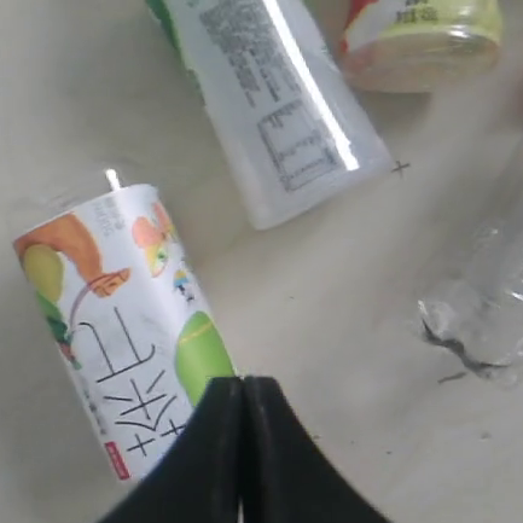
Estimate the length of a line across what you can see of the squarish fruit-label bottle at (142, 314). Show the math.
True size: about 6.2 cm
Endpoints: (61, 351), (201, 289)
Size in pixels = sqrt((201 - 61)^2 + (351 - 289)^2) = 153 px
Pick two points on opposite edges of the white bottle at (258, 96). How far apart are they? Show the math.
True size: about 5.4 cm
Endpoints: (210, 117), (335, 64)
Size in pixels = sqrt((335 - 210)^2 + (117 - 64)^2) = 136 px
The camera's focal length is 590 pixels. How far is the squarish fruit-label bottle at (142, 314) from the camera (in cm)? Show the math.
Depth = focal length * true size / size in pixels = 590 * 6.2 / 153 = 23.9 cm
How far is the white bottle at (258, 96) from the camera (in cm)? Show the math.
Depth = focal length * true size / size in pixels = 590 * 5.4 / 136 = 23.4 cm
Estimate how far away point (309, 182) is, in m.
0.226
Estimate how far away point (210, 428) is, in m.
0.093
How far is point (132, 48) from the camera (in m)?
0.294
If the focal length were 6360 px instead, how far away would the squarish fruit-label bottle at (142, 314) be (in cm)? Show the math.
Depth = focal length * true size / size in pixels = 6360 * 6.2 / 153 = 257.7 cm
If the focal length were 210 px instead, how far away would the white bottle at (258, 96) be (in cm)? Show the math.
Depth = focal length * true size / size in pixels = 210 * 5.4 / 136 = 8.3 cm
